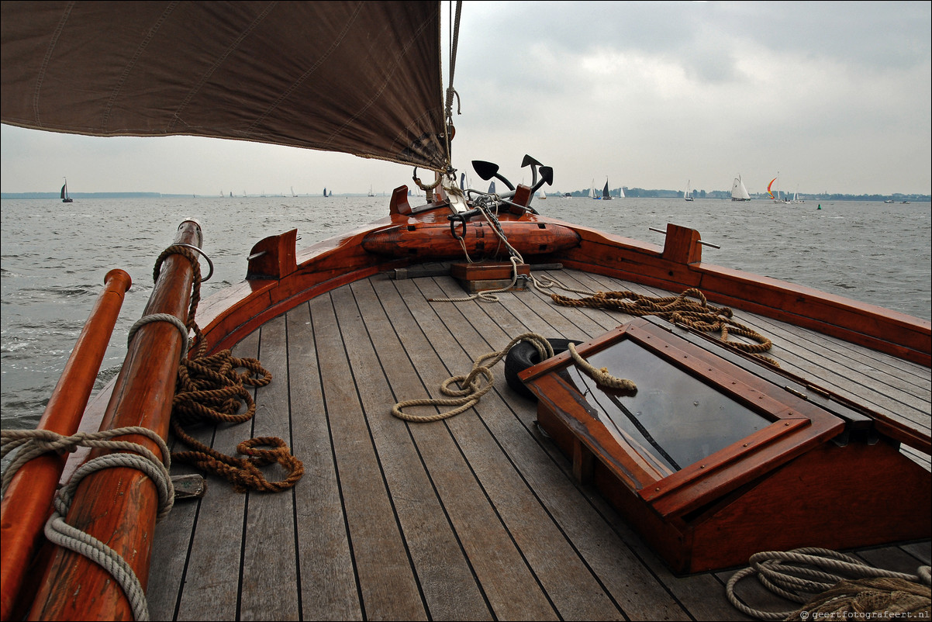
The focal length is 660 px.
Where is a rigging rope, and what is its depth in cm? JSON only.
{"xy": [484, 372], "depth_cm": 251.4}
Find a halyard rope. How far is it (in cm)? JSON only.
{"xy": [678, 316], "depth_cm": 310.7}
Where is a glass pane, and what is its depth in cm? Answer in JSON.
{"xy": [662, 409], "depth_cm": 173.8}
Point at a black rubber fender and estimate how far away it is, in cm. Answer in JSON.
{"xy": [529, 360], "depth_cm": 236.2}
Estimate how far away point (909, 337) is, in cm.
284.1
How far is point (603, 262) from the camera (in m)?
4.39
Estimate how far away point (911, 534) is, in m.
1.60
